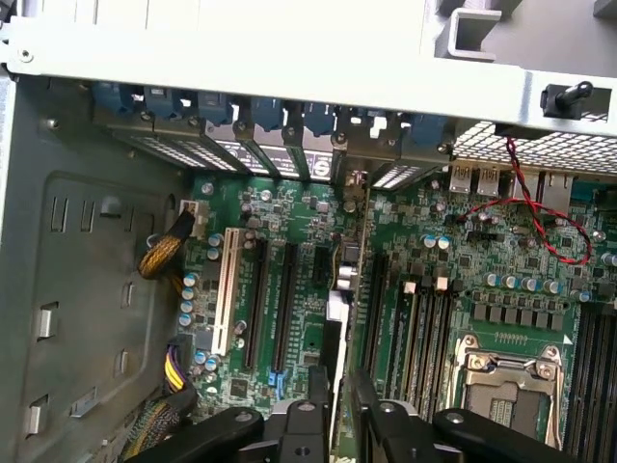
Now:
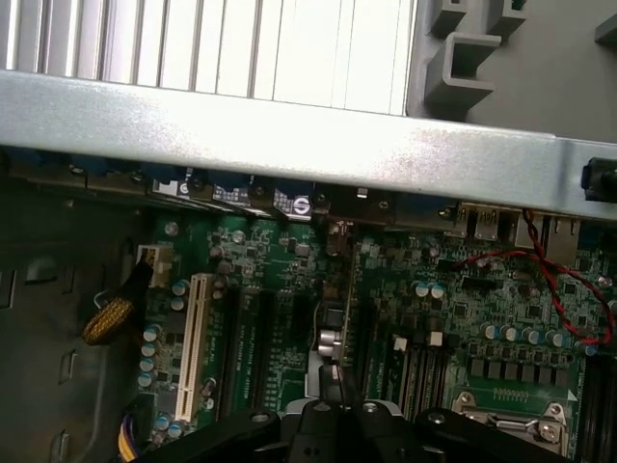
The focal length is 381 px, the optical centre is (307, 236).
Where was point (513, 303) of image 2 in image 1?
[513, 255]
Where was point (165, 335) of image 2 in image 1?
[202, 282]
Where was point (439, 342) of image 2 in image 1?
[444, 286]
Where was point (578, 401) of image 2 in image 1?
[573, 345]
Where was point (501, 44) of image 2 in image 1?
[503, 19]
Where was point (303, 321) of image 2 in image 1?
[323, 271]
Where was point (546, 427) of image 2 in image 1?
[542, 366]
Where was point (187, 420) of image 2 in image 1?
[222, 354]
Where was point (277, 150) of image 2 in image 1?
[309, 82]
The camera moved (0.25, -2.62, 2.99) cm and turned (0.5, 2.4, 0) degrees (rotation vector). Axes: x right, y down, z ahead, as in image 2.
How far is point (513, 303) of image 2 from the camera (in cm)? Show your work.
In image 1: (513, 255)
Lens distortion: small
With the camera's turn undone = (513, 255) rotated by (-0.5, -2.4, 0) degrees = (493, 258)
Disparity in y = 258 - 303 = -45 px
Pixels from centre = 258 - 236 = 22 px
Depth = (focal length * move down - pixels from centre * move ahead) / disparity = (381 * (-2.62) - 22 * 2.99) / (-45) = (-998.22 - 65.78) / (-45) = -1064 / (-45) = 23.6 cm
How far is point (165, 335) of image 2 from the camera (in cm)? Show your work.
In image 1: (202, 282)
Lens distortion: small
With the camera's turn undone = (202, 282) rotated by (-0.5, -2.4, 0) degrees = (184, 286)
Disparity in y = 286 - 335 = -49 px
Pixels from centre = 286 - 236 = 50 px
Depth = (focal length * move down - pixels from centre * move ahead) / disparity = (381 * (-2.62) - 50 * 2.99) / (-49) = (-998.22 - 149.5) / (-49) = -1147.72 / (-49) = 23.4 cm
